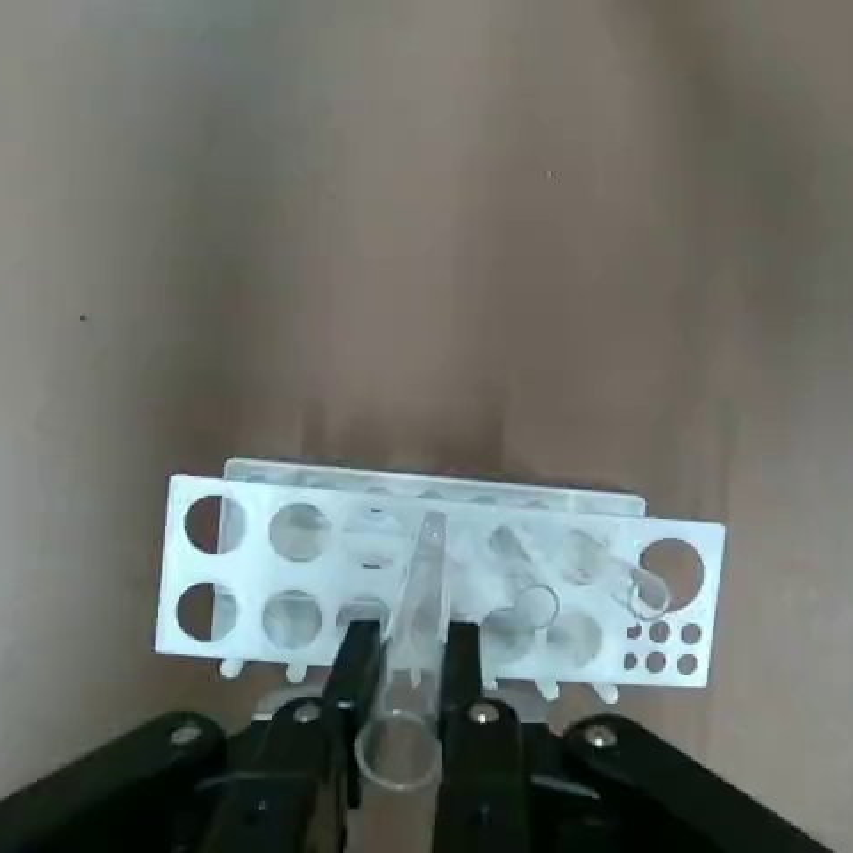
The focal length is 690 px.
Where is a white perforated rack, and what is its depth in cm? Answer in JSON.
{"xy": [317, 537], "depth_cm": 27.0}
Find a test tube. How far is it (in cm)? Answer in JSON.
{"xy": [397, 745], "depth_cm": 11.8}
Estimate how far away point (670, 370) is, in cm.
37.6
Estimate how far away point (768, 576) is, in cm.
38.7
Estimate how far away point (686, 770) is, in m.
0.095
